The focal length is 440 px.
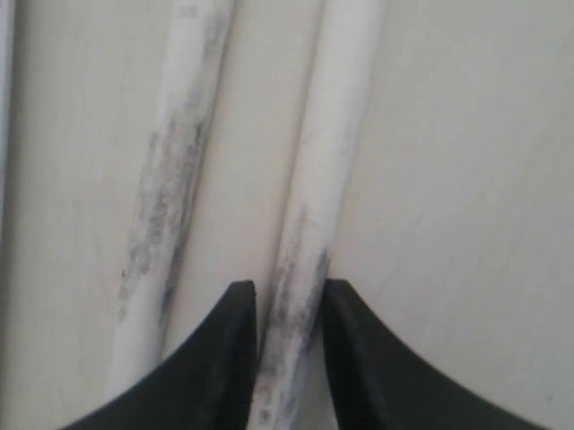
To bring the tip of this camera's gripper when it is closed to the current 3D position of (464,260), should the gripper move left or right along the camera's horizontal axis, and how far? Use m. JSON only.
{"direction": "right", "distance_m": 0.043}

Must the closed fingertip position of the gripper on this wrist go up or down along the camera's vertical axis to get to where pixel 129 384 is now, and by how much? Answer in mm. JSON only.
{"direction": "down", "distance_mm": 20}

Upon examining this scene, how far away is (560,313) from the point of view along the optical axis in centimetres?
11.4

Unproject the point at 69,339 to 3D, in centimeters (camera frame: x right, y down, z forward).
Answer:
(-5.9, 4.0, 12.2)

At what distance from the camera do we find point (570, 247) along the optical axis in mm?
110

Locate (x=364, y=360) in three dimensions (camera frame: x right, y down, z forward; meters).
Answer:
(0.014, 0.029, 0.078)

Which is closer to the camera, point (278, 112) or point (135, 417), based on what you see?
point (135, 417)

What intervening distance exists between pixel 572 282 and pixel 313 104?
79 millimetres

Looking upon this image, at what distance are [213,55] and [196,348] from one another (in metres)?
0.065

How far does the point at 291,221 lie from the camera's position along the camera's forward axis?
0.109 m

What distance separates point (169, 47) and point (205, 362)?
0.071 meters

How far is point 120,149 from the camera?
0.363 feet

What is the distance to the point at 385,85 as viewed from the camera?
0.343ft

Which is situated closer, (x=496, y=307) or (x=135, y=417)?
(x=135, y=417)

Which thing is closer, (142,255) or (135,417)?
(135,417)

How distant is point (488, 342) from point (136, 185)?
0.327 ft

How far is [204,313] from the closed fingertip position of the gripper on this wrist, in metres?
0.023

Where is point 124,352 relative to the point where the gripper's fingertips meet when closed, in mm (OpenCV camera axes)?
(-46, 11, 2)

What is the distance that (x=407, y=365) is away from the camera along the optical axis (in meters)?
0.077

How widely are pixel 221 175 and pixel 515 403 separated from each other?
9.9cm

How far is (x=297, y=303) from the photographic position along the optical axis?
0.111 meters

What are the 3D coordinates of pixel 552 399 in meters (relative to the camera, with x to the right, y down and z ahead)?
(0.071, 0.054, 0.119)

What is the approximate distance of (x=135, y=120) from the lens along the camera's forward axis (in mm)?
109

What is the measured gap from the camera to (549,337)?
0.115 metres
